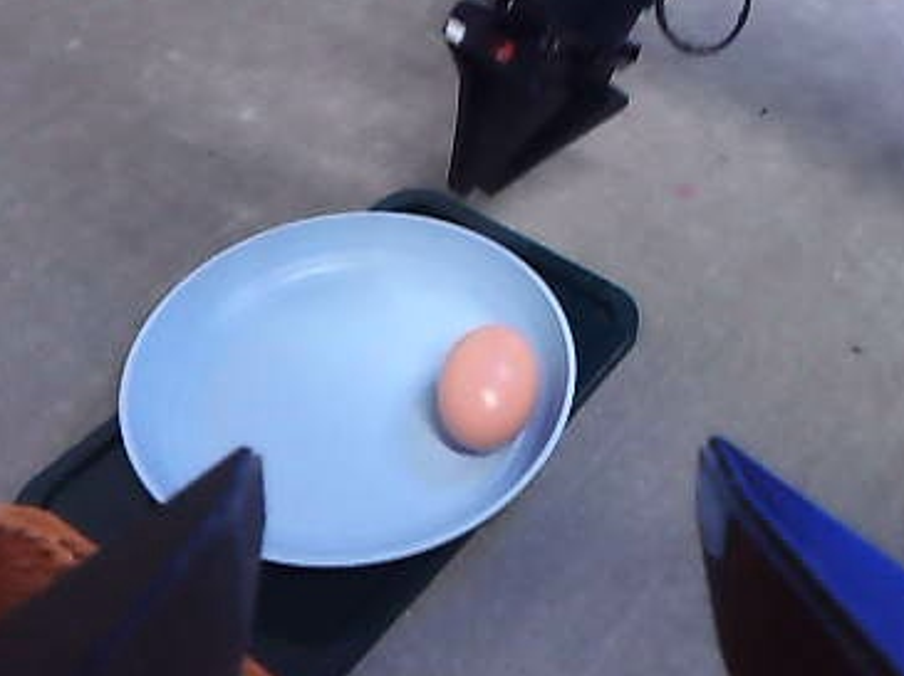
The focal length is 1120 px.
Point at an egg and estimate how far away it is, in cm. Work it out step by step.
Pixel: (491, 375)
Endpoints: (487, 325), (487, 451)
Size in pixels = 451 - 325 = 126 px
Actual size ≈ 5.8 cm
Distance = focal length · actual size / size in pixels = 1120 · 5.8 / 126 = 51.6 cm
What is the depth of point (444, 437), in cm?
51.2
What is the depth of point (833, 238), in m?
0.615
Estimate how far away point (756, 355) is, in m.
0.553
